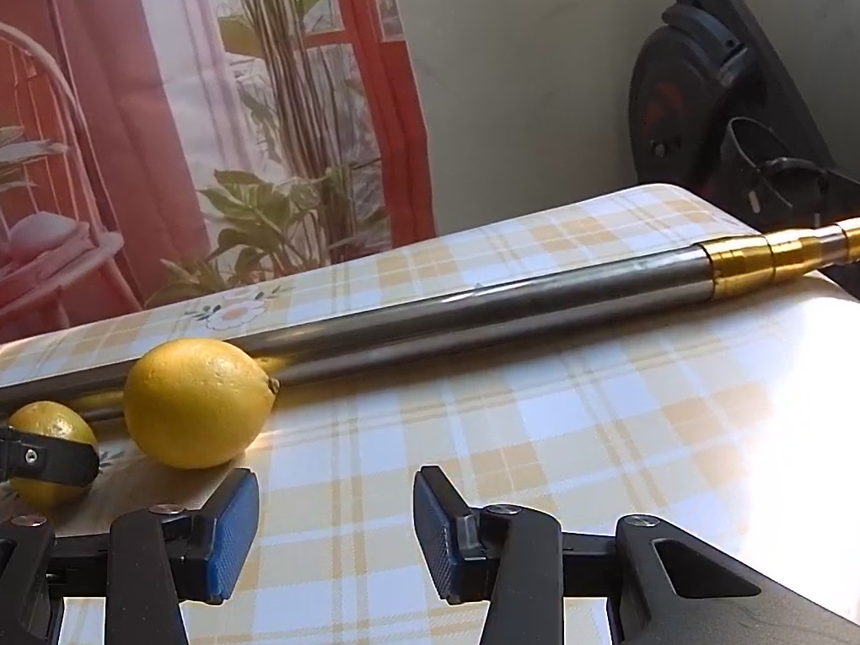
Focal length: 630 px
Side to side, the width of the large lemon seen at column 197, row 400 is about 2.3 inches.
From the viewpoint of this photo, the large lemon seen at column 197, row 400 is 9.5 inches away.
